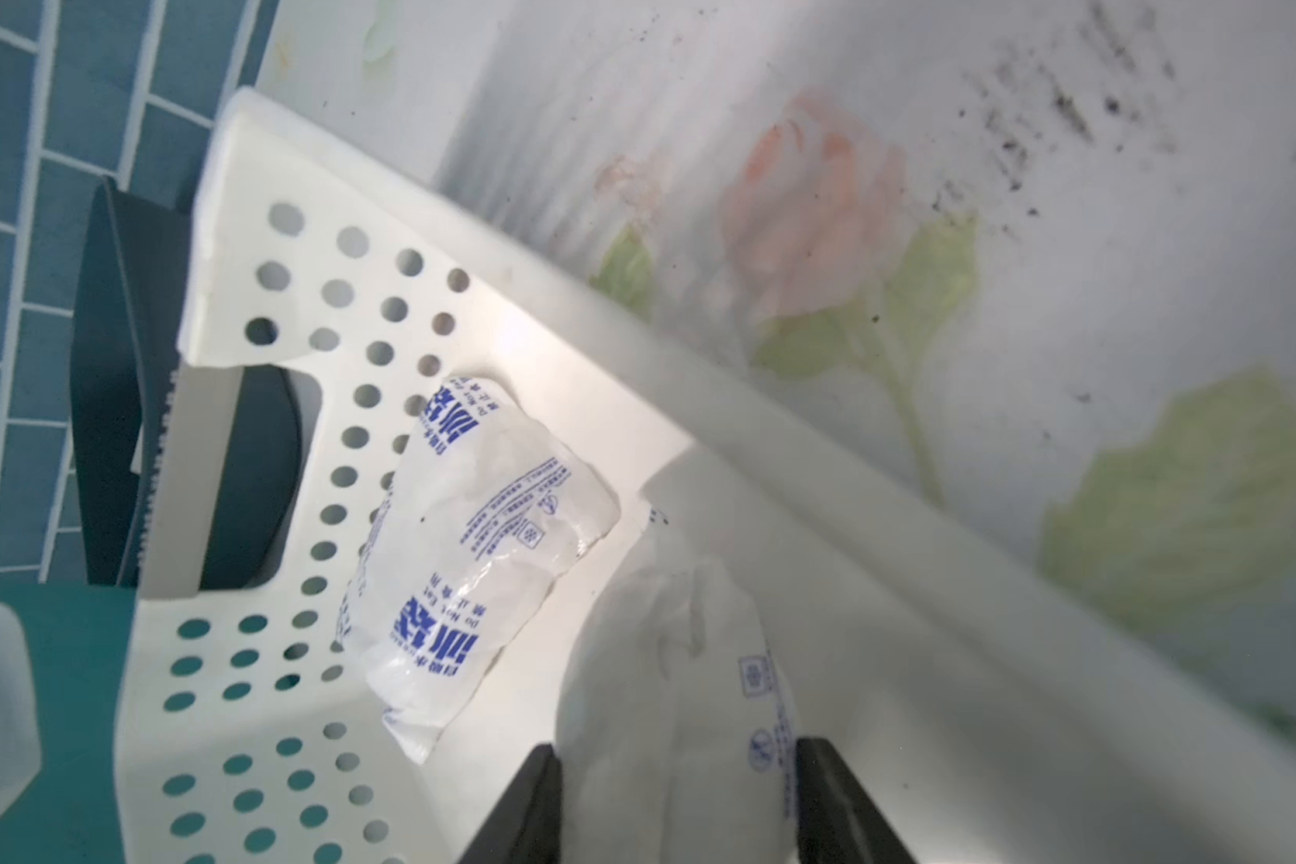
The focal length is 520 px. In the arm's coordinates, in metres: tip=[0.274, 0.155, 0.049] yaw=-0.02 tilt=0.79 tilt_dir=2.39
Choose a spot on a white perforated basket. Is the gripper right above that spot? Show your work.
White perforated basket: at (1060, 775)
Going straight down, the gripper lands at: (670, 763)
Offset right in the image ≈ 0.056 m
Offset up in the image ≈ -0.002 m
Image right, in the arm's axes = (cos(yaw), sin(yaw)) = (cos(-0.02), sin(-0.02)) = (1.000, -0.020)
Image up, in the arm's axes = (-sin(yaw), cos(yaw)) = (0.020, 1.000)
Move = offset right × image right + offset up × image up = 0.056 × (1.000, -0.020) + (-0.002) × (0.020, 1.000) = (0.056, -0.003) m
Target = tip + move = (0.274, 0.155) + (0.056, -0.003) = (0.330, 0.152) m
Distance to move = √(0.056² + (-0.003)²) = 0.056 m
Lined up (within 0.02 m)? 0.056 ≥ 0.02, so no
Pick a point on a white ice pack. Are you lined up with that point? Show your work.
White ice pack: at (497, 507)
Going straight down, the gripper lands at: (670, 763)
Offset right in the image ≈ -0.075 m
Offset up in the image ≈ 0.041 m
Image right, in the arm's axes = (cos(yaw), sin(yaw)) = (cos(-0.02), sin(-0.02)) = (1.000, -0.020)
Image up, in the arm's axes = (-sin(yaw), cos(yaw)) = (0.020, 1.000)
Move = offset right × image right + offset up × image up = -0.075 × (1.000, -0.020) + 0.041 × (0.020, 1.000) = (-0.074, 0.043) m
Target = tip + move = (0.274, 0.155) + (-0.074, 0.043) = (0.200, 0.198) m
Distance to move = √((-0.074)² + 0.043²) = 0.086 m
Lined up (within 0.02 m)? 0.086 ≥ 0.02, so no
